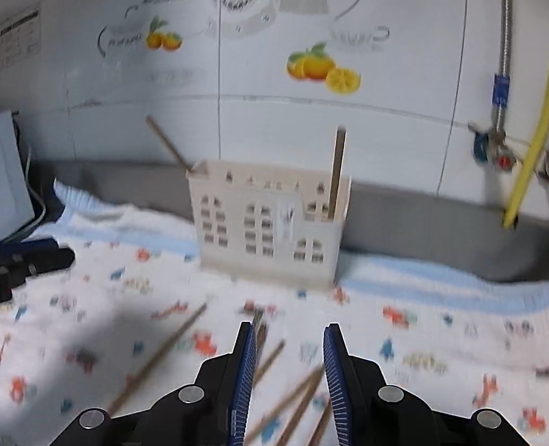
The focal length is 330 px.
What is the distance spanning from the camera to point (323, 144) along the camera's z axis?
456 millimetres

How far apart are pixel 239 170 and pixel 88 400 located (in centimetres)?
33.4

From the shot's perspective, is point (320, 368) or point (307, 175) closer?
point (320, 368)

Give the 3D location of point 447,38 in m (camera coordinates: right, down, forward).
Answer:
(0.219, -0.245, 0.340)

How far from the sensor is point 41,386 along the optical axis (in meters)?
0.264

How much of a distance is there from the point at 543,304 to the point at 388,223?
0.265 metres

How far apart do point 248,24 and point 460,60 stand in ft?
0.943

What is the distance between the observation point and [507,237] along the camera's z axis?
0.412 meters

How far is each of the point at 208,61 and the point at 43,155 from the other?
457mm

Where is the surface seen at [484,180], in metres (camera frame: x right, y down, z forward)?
(0.305, -0.068, 0.410)

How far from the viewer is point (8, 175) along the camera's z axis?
1.625 feet

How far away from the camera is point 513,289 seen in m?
0.411

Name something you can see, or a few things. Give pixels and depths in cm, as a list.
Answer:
- cream slotted utensil holder (269,229): 39.1 cm
- patterned cloth (438,342): 34.0 cm

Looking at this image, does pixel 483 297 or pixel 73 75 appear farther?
pixel 73 75

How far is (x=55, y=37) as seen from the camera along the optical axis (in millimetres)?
462

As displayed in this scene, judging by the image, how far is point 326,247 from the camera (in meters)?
0.390

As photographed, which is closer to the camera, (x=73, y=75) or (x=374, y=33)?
(x=374, y=33)

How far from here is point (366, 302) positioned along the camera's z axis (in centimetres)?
40.5
